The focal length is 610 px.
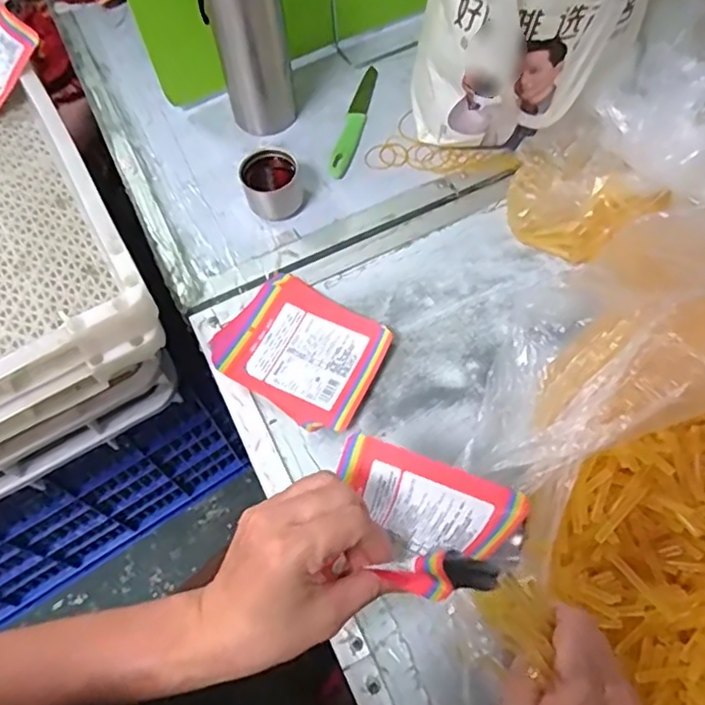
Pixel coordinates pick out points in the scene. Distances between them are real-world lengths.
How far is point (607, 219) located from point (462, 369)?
206 mm

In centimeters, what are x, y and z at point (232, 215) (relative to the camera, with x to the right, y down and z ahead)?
(-13.1, -15.0, 66.9)

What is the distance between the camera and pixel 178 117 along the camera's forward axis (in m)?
0.739

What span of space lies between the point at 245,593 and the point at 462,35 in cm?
50.2

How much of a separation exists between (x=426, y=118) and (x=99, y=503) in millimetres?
750

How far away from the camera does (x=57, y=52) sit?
38.24 inches

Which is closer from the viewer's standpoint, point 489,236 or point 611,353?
point 611,353

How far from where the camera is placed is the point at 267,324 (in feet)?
1.948

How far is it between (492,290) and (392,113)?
0.265 m

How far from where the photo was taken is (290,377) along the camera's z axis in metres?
0.571

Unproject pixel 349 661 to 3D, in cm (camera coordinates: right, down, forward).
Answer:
(-0.3, 23.7, 46.9)

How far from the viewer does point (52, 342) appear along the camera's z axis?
21.46 inches

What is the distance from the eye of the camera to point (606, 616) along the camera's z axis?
0.443 meters

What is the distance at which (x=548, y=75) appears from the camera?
1.877ft

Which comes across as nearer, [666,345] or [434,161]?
[666,345]

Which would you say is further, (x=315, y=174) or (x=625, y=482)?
(x=315, y=174)

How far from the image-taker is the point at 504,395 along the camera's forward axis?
20.15 inches

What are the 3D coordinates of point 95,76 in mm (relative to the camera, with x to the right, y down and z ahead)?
(-326, -350, 774)

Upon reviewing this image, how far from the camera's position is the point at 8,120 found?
704 mm

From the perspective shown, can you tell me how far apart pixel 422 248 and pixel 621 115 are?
22.5 cm

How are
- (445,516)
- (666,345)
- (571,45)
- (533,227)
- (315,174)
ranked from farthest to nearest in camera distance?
(315,174) > (533,227) > (571,45) > (666,345) > (445,516)

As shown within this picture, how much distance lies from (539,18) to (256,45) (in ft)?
0.939

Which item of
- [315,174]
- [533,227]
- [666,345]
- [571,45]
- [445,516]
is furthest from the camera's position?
[315,174]
